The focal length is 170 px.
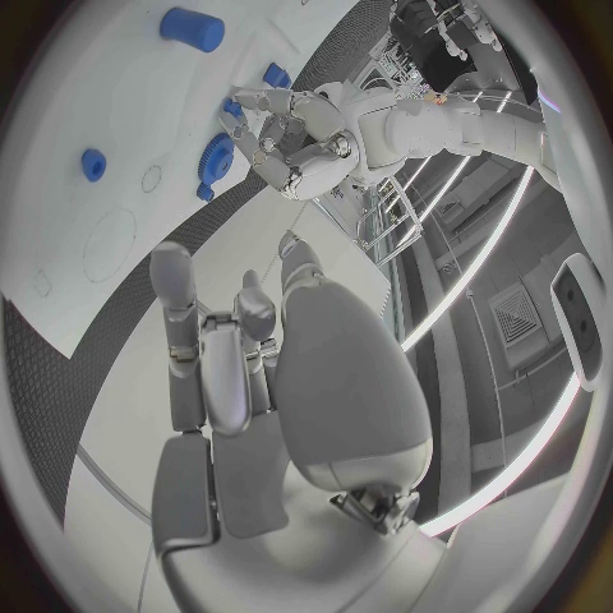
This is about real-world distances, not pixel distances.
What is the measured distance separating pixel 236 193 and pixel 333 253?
3.292ft

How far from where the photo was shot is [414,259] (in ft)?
8.977

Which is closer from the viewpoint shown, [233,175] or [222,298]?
[233,175]

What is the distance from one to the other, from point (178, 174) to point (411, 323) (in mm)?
2941

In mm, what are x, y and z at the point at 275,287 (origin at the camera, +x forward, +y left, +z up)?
(1150, 171, 95)

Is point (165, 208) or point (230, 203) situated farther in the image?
point (230, 203)

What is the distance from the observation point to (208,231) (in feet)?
1.151

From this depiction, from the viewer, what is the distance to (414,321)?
2.371 meters

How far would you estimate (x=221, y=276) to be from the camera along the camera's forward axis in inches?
40.93

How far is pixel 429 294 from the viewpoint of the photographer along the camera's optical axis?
2283mm

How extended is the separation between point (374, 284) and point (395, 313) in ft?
4.785

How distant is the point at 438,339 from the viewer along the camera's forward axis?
187.0cm

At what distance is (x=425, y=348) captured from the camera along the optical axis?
2.048 meters

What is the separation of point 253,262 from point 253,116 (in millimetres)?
952

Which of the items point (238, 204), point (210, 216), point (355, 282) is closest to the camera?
point (210, 216)

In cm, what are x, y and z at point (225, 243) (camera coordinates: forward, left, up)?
(103.5, 49.0, 32.6)

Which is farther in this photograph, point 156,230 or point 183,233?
point 183,233

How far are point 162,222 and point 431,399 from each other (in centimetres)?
266.2

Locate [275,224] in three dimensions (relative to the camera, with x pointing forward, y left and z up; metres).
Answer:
(1.144, 0.177, 0.455)

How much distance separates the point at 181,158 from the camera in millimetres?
132

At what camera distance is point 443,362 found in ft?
5.612

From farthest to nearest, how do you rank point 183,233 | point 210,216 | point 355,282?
1. point 355,282
2. point 210,216
3. point 183,233

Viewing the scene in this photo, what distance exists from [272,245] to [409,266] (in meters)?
2.764
